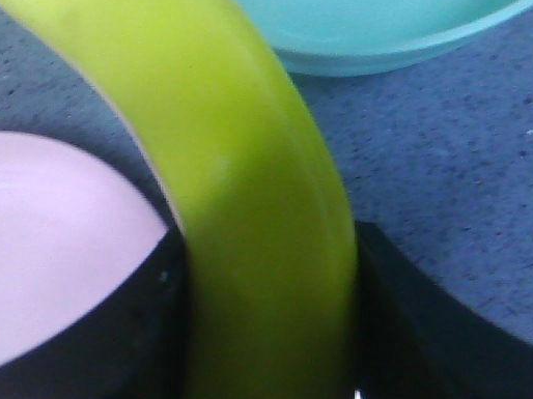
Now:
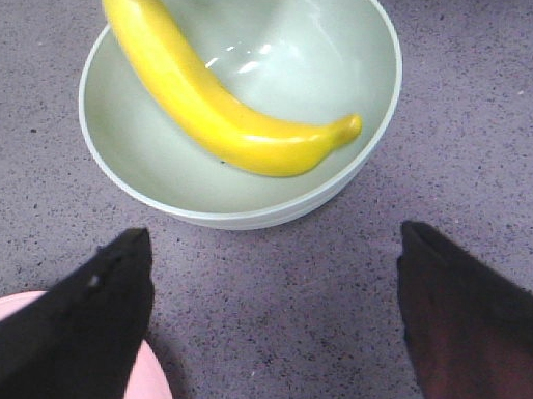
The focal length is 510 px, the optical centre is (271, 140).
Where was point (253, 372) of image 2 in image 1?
hidden
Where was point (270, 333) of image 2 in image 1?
hidden
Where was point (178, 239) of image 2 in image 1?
hidden
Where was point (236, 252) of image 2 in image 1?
hidden
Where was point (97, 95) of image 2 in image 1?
out of view
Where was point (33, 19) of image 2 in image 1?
out of view
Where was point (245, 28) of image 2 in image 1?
out of view
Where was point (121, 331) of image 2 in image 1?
on the gripper
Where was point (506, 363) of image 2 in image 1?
on the gripper
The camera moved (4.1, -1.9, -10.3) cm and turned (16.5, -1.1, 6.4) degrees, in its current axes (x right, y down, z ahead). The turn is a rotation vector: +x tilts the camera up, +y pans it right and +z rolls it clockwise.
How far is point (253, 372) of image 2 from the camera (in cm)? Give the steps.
Same point in image 1: hidden, so can't triangulate
Depth by eye ≈ 30.8 cm
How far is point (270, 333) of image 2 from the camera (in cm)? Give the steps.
Same point in image 1: hidden, so can't triangulate
Depth by eye ≈ 31.8 cm
